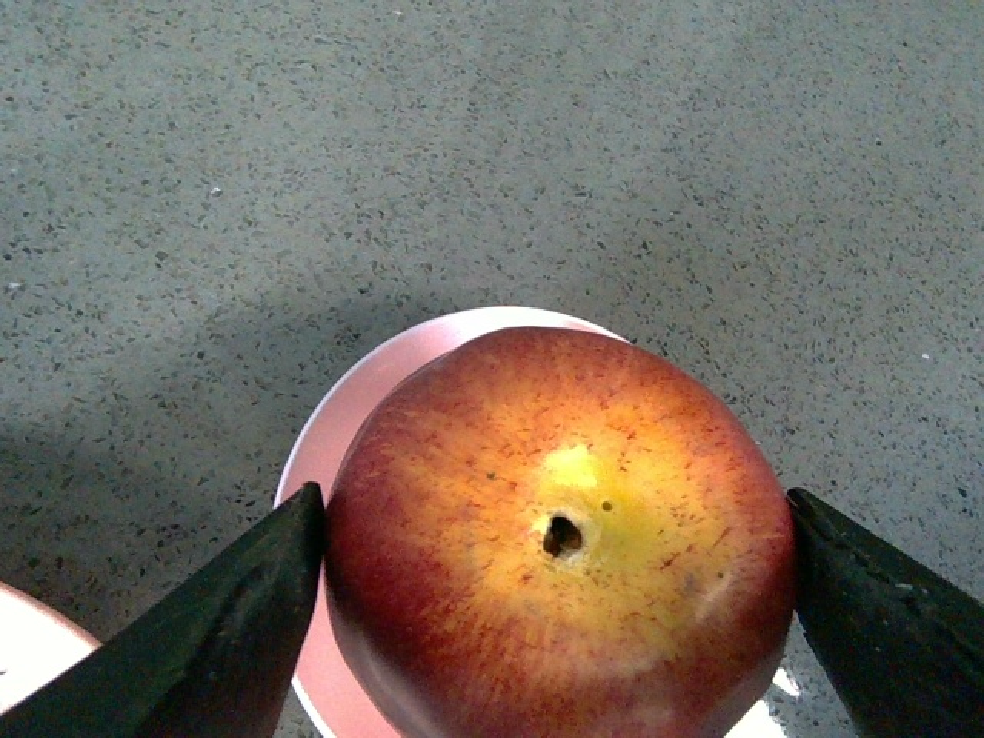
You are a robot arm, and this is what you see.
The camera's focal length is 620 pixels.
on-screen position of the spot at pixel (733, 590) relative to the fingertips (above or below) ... Below.
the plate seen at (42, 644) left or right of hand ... Left.
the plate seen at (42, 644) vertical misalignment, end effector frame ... Down: 4.0 cm.
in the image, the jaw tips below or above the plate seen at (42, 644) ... Above.
